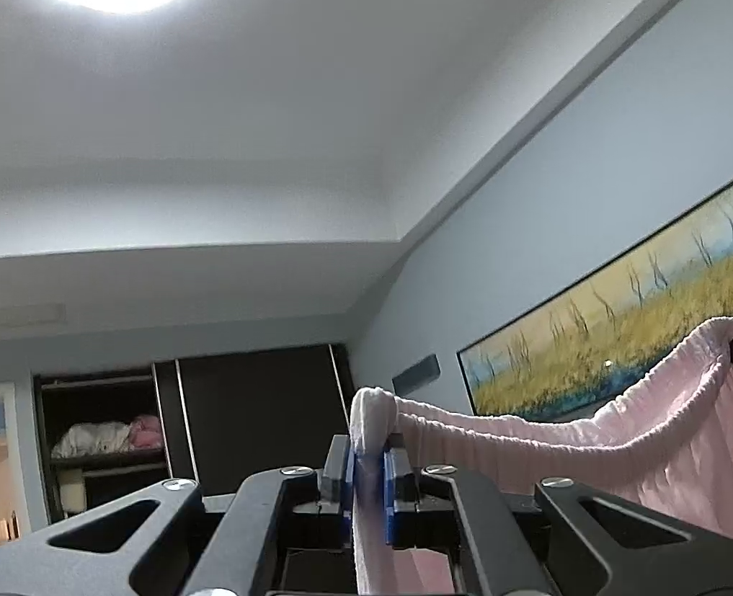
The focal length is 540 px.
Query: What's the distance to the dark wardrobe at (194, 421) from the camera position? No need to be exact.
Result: Looks like 9 ft.
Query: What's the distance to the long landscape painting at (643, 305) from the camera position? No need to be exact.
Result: Looks like 5 ft.
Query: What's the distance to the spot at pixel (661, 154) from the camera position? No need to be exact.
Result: Looks like 4 ft.
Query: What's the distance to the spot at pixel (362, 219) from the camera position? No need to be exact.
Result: Looks like 8 ft.
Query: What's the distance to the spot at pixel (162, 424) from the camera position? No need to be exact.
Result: Looks like 9 ft.
